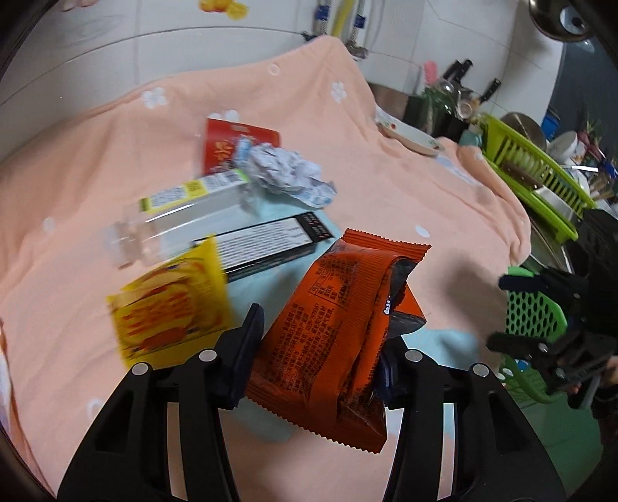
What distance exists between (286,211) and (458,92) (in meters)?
0.78

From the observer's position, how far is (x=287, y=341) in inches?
3.75

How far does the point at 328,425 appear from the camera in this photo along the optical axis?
7.7 centimetres

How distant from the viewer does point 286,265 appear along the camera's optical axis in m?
0.22

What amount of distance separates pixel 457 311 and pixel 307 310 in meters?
0.19

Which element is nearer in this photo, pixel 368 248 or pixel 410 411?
pixel 410 411

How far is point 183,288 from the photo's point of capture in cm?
14.0

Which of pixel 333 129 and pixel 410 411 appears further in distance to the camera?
pixel 333 129

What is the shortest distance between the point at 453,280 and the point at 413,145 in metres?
0.36

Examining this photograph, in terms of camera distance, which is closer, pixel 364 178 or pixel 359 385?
pixel 359 385

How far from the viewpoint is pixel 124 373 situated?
12.0 cm

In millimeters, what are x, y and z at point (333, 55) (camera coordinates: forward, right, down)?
(371, 47, -400)

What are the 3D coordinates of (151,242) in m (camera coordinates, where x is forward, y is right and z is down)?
(0.209, -0.167, -0.008)

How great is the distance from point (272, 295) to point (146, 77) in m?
0.34

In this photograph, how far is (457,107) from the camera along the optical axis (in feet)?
1.73

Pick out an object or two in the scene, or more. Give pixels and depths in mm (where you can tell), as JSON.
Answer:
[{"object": "peach blanket", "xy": [386, 192], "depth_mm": 331}, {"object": "green dish rack", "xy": [541, 170]}]

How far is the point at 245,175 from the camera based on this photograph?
217mm

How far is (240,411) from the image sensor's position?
0.13 m
